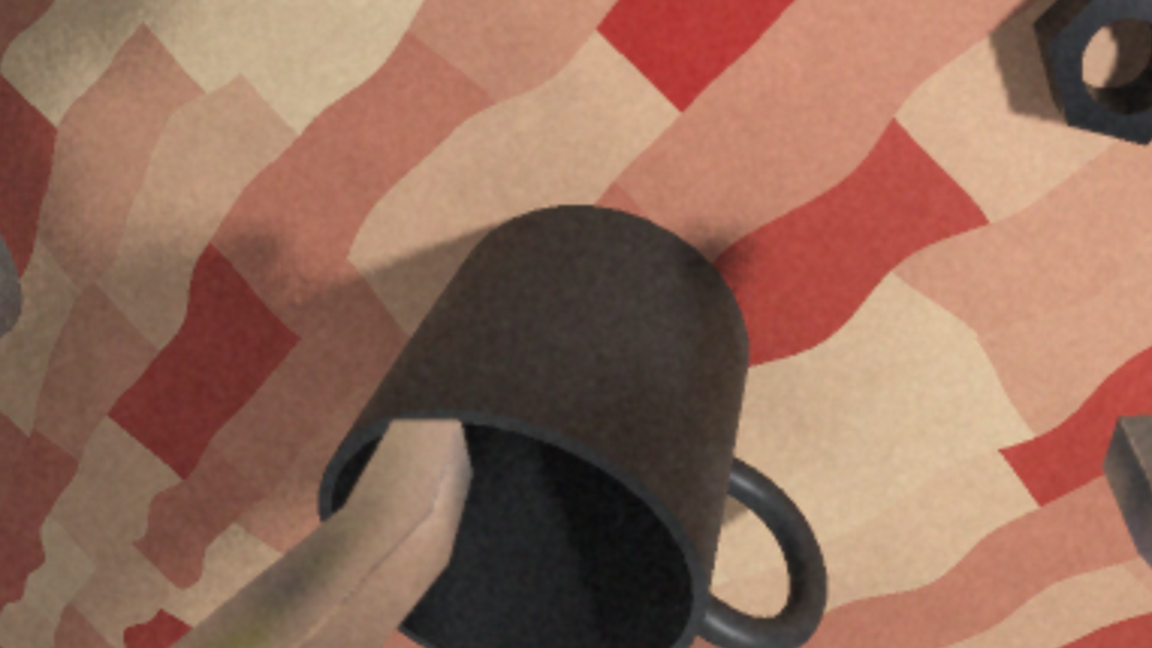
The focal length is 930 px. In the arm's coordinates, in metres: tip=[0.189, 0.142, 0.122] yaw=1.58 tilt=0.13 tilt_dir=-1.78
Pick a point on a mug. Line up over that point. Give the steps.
Mug: pixel (619, 393)
Spot straight below the gripper: (821, 133)
Error right in the image ≈ -0.034 m
Error up in the image ≈ -0.028 m
Image right, in the arm's axes = (cos(yaw), sin(yaw)) = (cos(1.58), sin(1.58)) = (-0.009, 1.000)
Image up, in the arm's axes = (-sin(yaw), cos(yaw)) = (-1.000, -0.009)
Move = error right · image right + error up · image up = -0.034 · (-0.009, 1.000) + (-0.028) · (-1.000, -0.009) = (0.028, -0.034) m
Goal = tip + move = (0.189, 0.142) + (0.028, -0.034) = (0.217, 0.108) m
Distance to move = √(0.028² + (-0.034)²) = 0.044 m
Lined up to begin with (within 0.02 m)? 0.044 ≥ 0.02, so no
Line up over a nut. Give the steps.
Nut: pixel (1141, 94)
Spot straight below the gripper: (821, 133)
Error right in the image ≈ 0.070 m
Error up in the image ≈ 0.019 m
Image right, in the arm's axes = (cos(yaw), sin(yaw)) = (cos(1.58), sin(1.58)) = (-0.009, 1.000)
Image up, in the arm's axes = (-sin(yaw), cos(yaw)) = (-1.000, -0.009)
Move = error right · image right + error up · image up = 0.070 · (-0.009, 1.000) + 0.019 · (-1.000, -0.009) = (-0.020, 0.070) m
Goal = tip + move = (0.189, 0.142) + (-0.020, 0.070) = (0.169, 0.212) m
Distance to move = √((-0.020)² + 0.070²) = 0.073 m
Lined up to begin with (within 0.02 m)? 0.073 ≥ 0.02, so no
